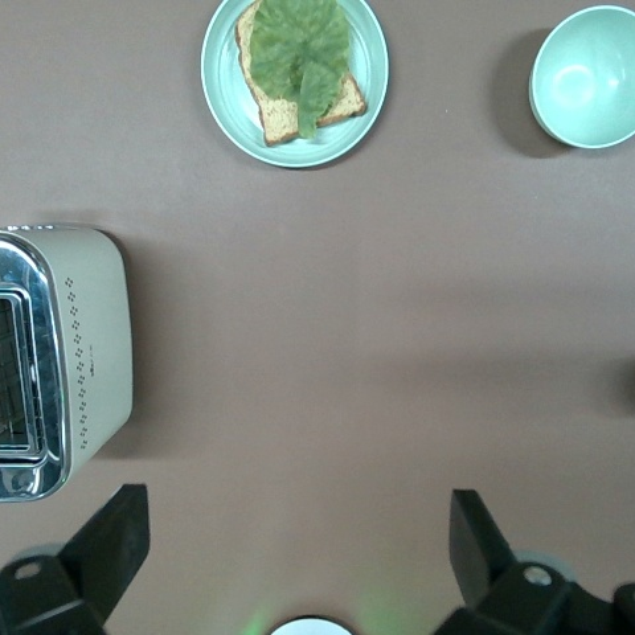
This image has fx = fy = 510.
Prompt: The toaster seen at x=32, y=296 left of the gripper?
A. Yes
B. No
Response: A.

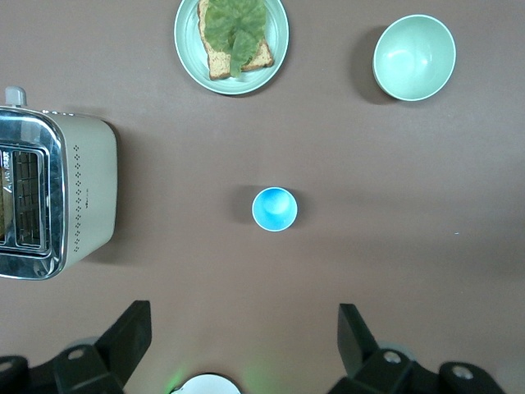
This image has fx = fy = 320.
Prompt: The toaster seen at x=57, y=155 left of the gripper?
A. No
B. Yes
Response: B.

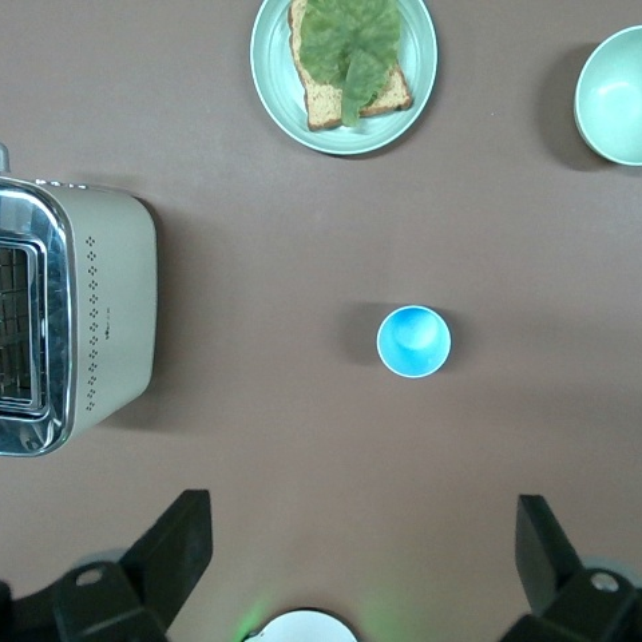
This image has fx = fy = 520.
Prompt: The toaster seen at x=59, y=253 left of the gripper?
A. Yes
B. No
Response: A.

